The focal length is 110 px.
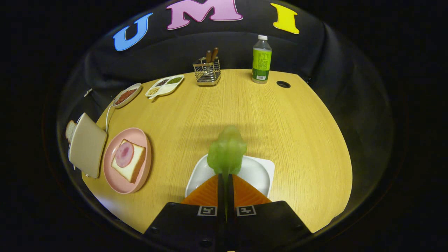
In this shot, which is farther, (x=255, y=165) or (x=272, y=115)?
(x=272, y=115)

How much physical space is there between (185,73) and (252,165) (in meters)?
0.62

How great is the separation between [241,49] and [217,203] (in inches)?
25.12

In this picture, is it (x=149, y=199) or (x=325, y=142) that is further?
(x=325, y=142)

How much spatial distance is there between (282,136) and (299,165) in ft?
0.26

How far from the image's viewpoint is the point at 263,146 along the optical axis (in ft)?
0.71

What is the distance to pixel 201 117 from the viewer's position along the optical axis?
286mm

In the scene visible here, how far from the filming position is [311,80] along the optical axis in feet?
1.81

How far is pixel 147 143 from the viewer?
8.30 inches

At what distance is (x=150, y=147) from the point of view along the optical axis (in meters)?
0.24

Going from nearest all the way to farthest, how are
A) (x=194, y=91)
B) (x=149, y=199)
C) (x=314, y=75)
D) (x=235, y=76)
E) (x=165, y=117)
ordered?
(x=149, y=199), (x=165, y=117), (x=194, y=91), (x=235, y=76), (x=314, y=75)

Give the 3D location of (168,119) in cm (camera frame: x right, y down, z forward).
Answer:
(-16.5, -3.5, 29.2)

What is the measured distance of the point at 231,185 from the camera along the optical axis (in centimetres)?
10.9

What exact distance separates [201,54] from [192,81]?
0.20 meters

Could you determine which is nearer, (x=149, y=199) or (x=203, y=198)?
(x=203, y=198)

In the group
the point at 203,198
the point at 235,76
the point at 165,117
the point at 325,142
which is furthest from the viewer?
the point at 235,76

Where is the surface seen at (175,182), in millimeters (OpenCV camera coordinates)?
(-99, 114, 182)

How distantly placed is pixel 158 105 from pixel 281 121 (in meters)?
0.39

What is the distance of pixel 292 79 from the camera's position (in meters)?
0.39

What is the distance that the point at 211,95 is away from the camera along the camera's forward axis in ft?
1.13

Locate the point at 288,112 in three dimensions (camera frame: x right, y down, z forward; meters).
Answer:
(0.163, -0.055, 0.270)

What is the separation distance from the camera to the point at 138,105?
0.37 metres

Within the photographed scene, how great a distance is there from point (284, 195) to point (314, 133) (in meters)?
0.18
